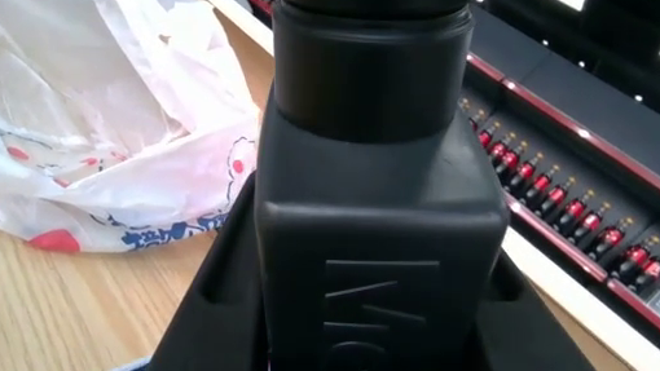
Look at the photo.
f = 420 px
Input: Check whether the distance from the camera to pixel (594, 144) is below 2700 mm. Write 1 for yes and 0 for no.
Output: 1
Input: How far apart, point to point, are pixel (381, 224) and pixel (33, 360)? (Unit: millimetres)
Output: approximately 206 mm
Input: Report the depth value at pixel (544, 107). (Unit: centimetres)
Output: approximately 184.5 cm
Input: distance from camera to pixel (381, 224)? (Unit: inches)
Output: approximately 2.4 in
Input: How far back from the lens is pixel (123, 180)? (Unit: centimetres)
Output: approximately 26.2 cm
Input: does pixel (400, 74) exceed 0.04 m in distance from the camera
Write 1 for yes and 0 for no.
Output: 1
